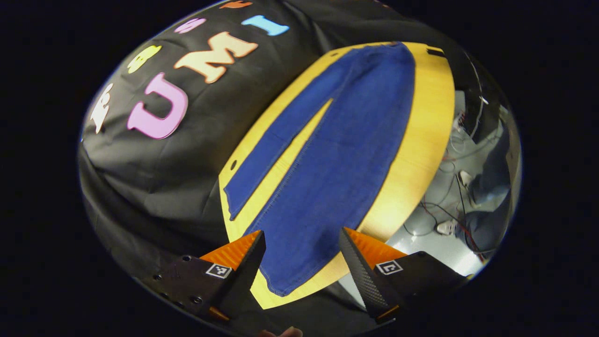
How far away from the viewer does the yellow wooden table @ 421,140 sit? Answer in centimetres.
About 15.5 cm from the camera.
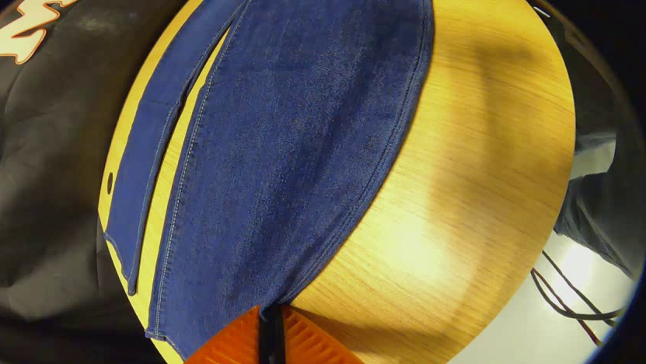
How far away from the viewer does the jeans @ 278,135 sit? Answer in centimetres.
About 14.7 cm from the camera.
